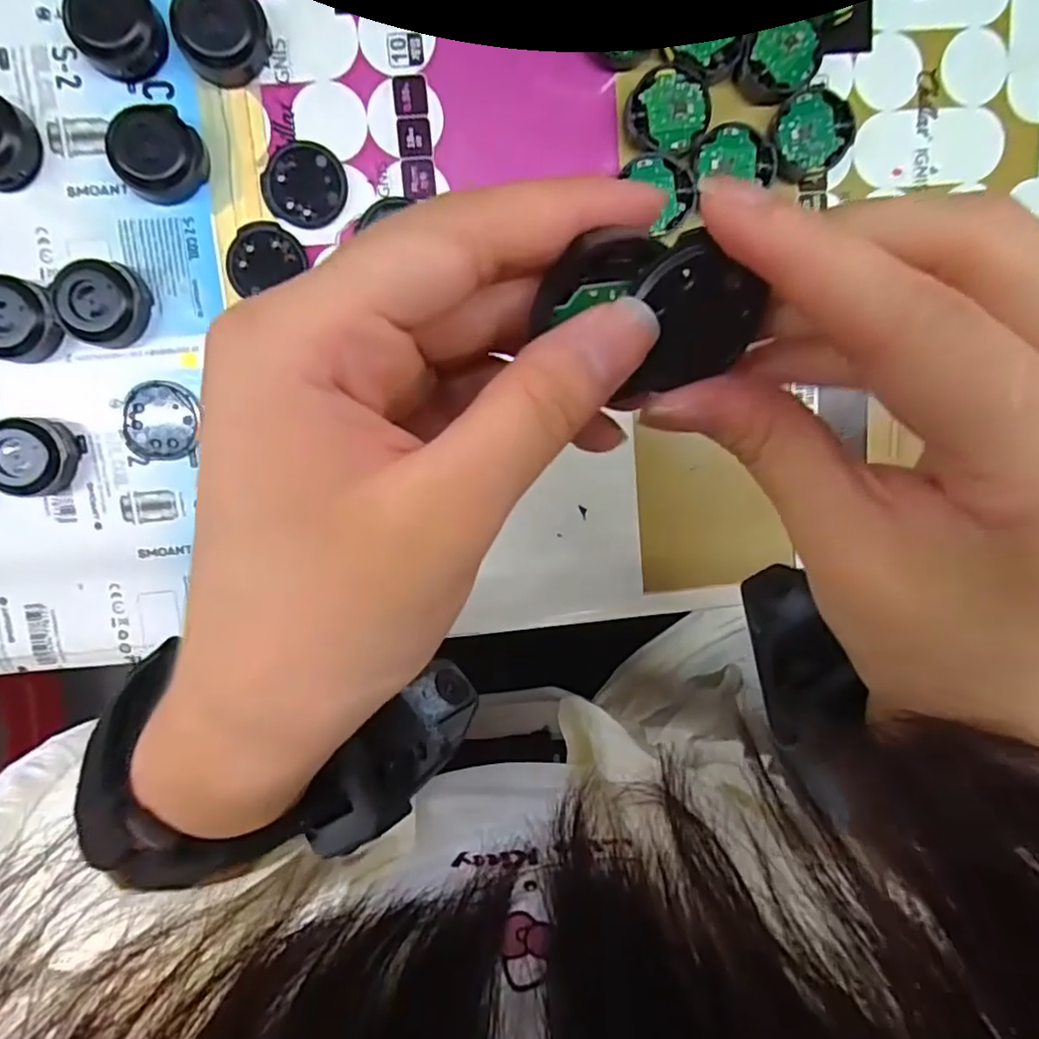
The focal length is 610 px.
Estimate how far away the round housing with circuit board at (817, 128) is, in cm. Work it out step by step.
Endpoints: (813, 85), (813, 174)
Real span ≈ 3.4 cm
Apparent span = 174 - 85 = 89 px
Depth = focal length * real span / apparent span = 610 * 3.4 / 89 = 23.3 cm
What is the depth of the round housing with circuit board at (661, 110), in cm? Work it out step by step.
Endpoints: (667, 64), (667, 154)
Real span ≈ 3.4 cm
Apparent span = 154 - 64 = 90 px
Depth = focal length * real span / apparent span = 610 * 3.4 / 90 = 23.0 cm
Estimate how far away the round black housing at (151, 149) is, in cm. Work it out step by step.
Endpoints: (106, 154), (208, 155)
Real span ≈ 3.6 cm
Apparent span = sqrt((208 - 106)^2 + (155 - 154)^2) = 102 px
Depth = focal length * real span / apparent span = 610 * 3.6 / 102 = 21.5 cm
